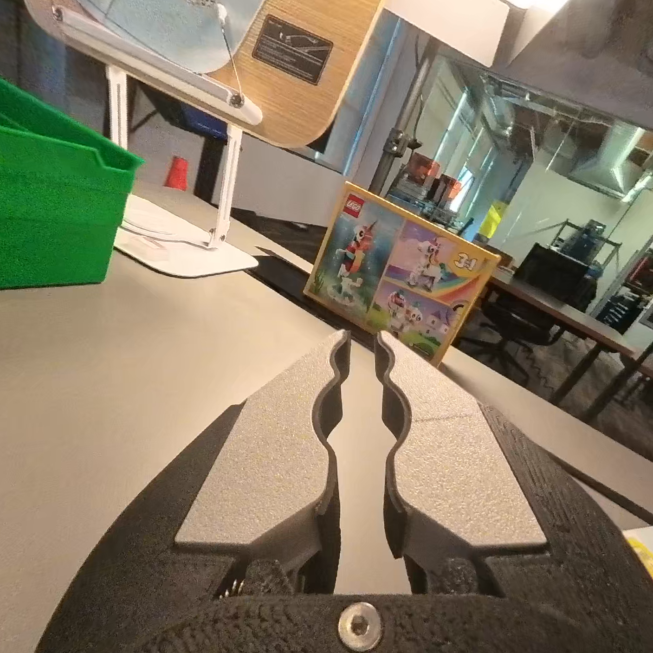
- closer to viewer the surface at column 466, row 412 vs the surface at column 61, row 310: the surface at column 466, row 412
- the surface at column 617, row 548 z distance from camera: 0.054 m
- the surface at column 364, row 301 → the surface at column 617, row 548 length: 0.403 m
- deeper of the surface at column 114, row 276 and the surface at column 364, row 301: the surface at column 364, row 301
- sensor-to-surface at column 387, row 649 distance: 0.043 m
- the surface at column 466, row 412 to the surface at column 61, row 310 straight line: 0.289 m
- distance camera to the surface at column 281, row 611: 0.048 m
